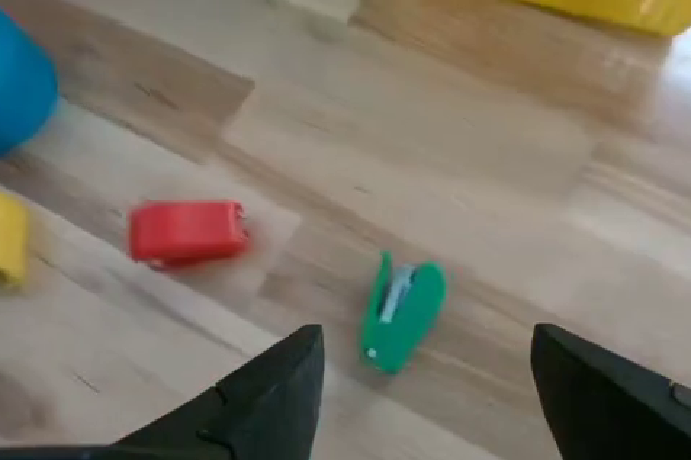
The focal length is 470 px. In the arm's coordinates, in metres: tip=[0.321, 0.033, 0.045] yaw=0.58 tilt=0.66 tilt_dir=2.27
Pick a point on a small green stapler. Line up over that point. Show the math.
Small green stapler: at (408, 290)
Going straight down, the gripper lands at: (438, 363)
Gap right in the image ≈ -0.009 m
Gap up in the image ≈ 0.023 m
Image right, in the arm's axes = (cos(yaw), sin(yaw)) = (cos(0.58), sin(0.58)) = (0.836, 0.548)
Image up, in the arm's axes = (-sin(yaw), cos(yaw)) = (-0.548, 0.836)
Move = gap right × image right + gap up × image up = -0.009 × (0.836, 0.548) + 0.023 × (-0.548, 0.836) = (-0.020, 0.014) m
Goal = tip + move = (0.321, 0.033) + (-0.020, 0.014) = (0.301, 0.047) m
Length of the move = √((-0.020)² + 0.014²) = 0.024 m
Lined up before moving (within 0.02 m)? 0.024 ≥ 0.02, so no
